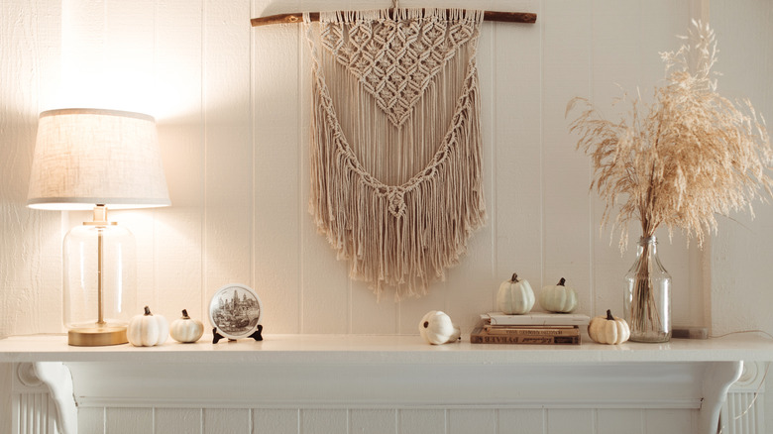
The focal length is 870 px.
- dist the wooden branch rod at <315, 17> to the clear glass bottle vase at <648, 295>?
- 0.98 m
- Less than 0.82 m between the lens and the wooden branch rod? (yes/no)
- no
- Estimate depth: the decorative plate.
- 1.92 m
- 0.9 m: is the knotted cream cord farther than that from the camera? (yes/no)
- yes
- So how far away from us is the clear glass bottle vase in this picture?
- 1.85 m
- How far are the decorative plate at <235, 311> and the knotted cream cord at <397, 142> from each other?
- 0.54 m
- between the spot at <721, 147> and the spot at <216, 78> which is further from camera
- the spot at <216, 78>
